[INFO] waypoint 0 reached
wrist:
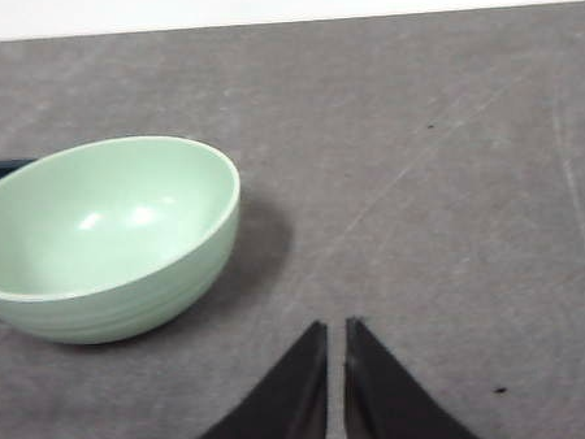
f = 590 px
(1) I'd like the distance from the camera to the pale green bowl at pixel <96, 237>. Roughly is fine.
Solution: around 36 cm
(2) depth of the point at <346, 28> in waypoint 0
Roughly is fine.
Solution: around 66 cm
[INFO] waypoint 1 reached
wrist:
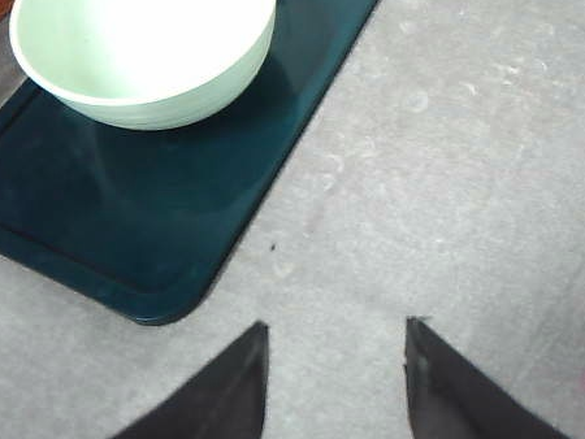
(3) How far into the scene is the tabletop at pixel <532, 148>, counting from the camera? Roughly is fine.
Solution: around 30 cm
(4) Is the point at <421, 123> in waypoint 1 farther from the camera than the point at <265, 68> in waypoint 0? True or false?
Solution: false
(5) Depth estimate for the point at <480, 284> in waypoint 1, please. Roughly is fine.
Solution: around 28 cm
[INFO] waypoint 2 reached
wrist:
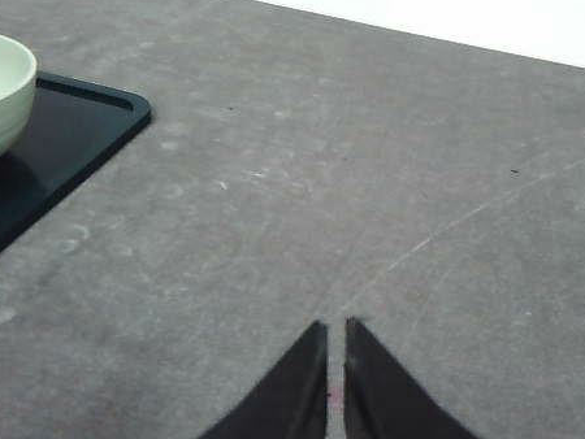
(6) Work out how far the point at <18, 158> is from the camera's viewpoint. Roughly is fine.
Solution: around 37 cm
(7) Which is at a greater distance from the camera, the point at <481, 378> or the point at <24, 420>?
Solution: the point at <481, 378>
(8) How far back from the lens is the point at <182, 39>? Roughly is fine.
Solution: around 57 cm
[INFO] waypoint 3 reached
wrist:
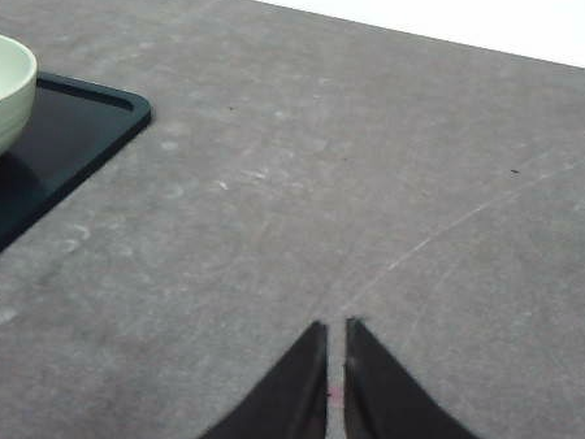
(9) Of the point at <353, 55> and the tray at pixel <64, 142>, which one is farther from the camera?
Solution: the point at <353, 55>
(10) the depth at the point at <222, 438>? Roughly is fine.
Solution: around 8 cm
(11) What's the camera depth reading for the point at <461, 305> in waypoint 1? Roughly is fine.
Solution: around 27 cm
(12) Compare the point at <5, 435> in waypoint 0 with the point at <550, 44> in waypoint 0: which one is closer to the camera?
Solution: the point at <5, 435> in waypoint 0
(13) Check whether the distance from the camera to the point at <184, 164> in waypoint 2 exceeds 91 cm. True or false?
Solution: false
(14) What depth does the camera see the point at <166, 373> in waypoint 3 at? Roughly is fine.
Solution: around 26 cm
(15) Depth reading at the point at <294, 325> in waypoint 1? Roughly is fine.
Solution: around 28 cm
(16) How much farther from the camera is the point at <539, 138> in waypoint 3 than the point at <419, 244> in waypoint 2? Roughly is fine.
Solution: 14 cm
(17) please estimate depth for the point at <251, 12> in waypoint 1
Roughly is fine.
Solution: around 32 cm
